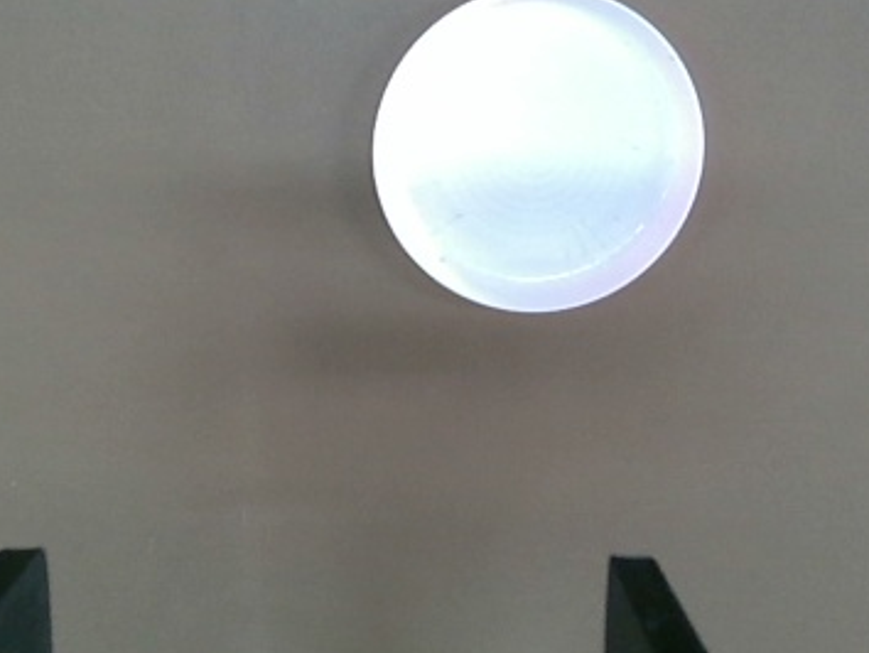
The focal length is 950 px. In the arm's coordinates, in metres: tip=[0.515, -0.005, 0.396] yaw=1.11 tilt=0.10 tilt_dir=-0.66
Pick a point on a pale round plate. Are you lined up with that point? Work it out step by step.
Pale round plate: at (536, 143)
Spot straight below the gripper: (384, 197)
Offset right in the image: about 0.088 m
Offset up in the image: about 0.028 m
Image right, in the arm's axes = (cos(yaw), sin(yaw)) = (cos(1.11), sin(1.11)) = (0.445, 0.896)
Image up, in the arm's axes = (-sin(yaw), cos(yaw)) = (-0.896, 0.445)
Move = offset right * image right + offset up * image up = 0.088 * (0.445, 0.896) + 0.028 * (-0.896, 0.445) = (0.014, 0.091) m
Target = tip + move = (0.515, -0.005) + (0.014, 0.091) = (0.529, 0.086) m
Distance to move = sqrt(0.014^2 + 0.091^2) = 0.092 m
Lined up (within 0.02 m)? 0.092 >= 0.02, so no
